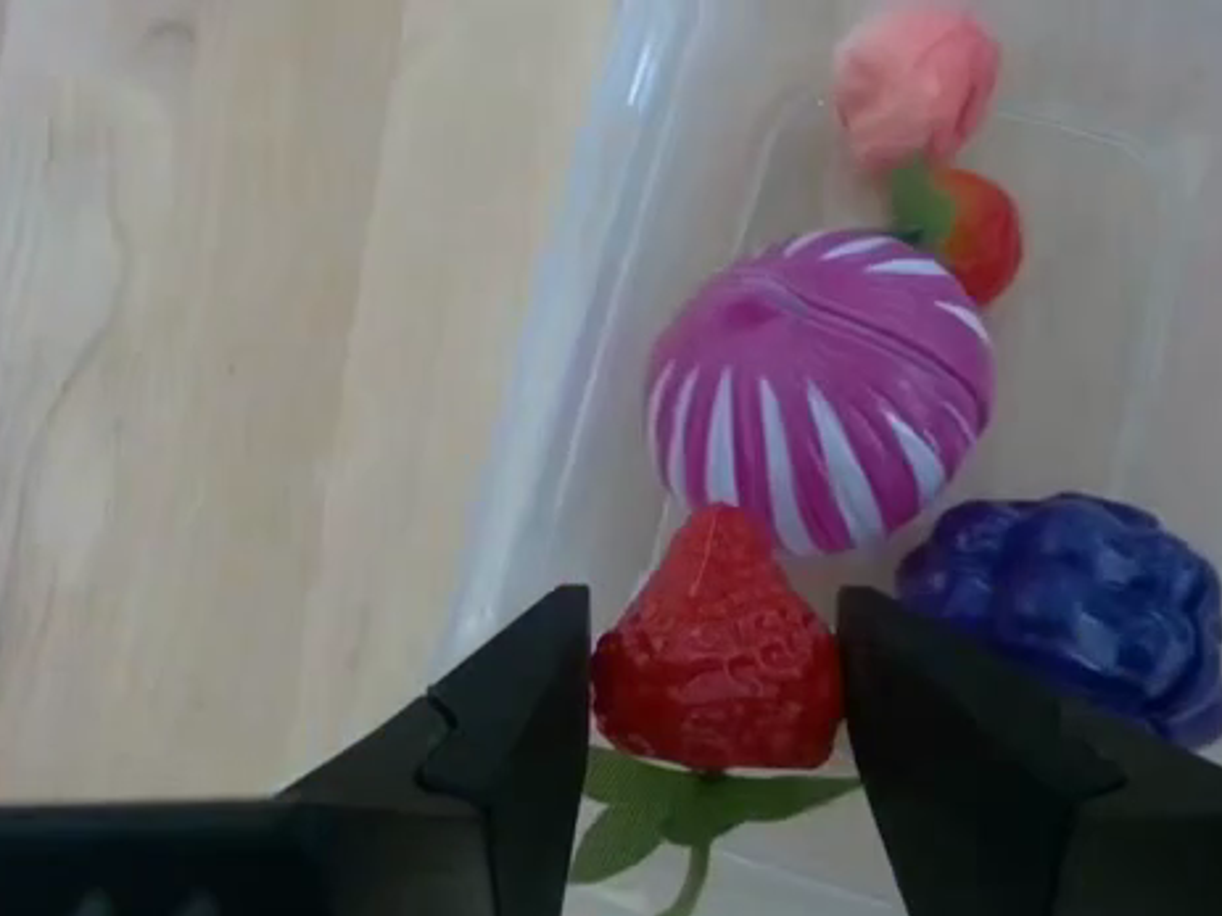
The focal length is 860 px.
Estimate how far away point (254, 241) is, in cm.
17.9
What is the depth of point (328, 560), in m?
0.170
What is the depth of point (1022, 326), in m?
0.164
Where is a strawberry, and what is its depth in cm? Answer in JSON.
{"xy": [713, 655], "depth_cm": 9.9}
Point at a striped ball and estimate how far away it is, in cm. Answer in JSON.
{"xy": [819, 389], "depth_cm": 11.8}
